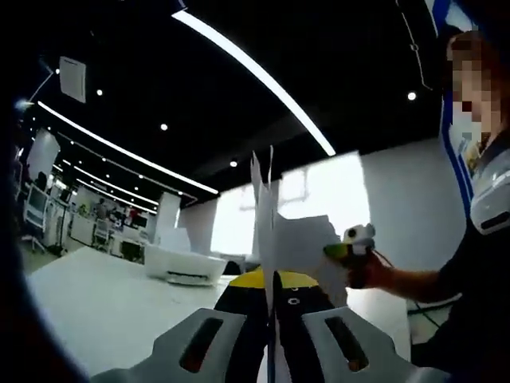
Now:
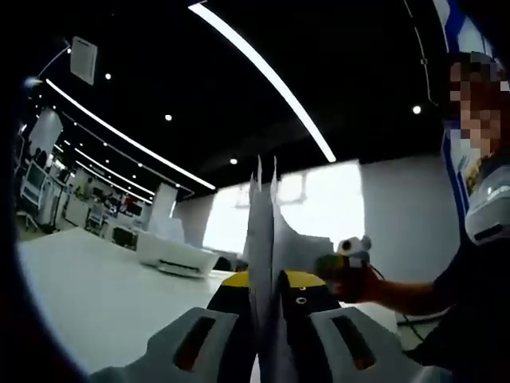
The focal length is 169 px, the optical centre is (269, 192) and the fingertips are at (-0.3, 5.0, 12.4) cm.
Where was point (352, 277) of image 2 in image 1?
[357, 265]
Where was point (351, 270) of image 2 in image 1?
[356, 258]
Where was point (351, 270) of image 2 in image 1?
[355, 257]
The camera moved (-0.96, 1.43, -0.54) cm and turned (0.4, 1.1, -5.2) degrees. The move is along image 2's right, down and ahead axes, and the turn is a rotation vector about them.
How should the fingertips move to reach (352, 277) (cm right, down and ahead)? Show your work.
Same point in image 1: (357, 265)
Lens distortion: too large to triangulate
Depth ≈ 28.0 cm
Right of the camera ≈ 16.9 cm
Down from the camera ≈ 17.3 cm
Offset = (right, down, depth) − fingertips = (16.9, 17.3, 28.0) − (-0.3, 5.0, 12.4) = (17.2, 12.3, 15.6) cm
Between the fingers? no
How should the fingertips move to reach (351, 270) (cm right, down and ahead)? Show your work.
Same point in image 1: (356, 258)
Lens distortion: too large to triangulate
Depth ≈ 26.7 cm
Right of the camera ≈ 15.6 cm
Down from the camera ≈ 14.9 cm
Offset = (right, down, depth) − fingertips = (15.6, 14.9, 26.7) − (-0.3, 5.0, 12.4) = (15.9, 9.9, 14.3) cm
Between the fingers? no
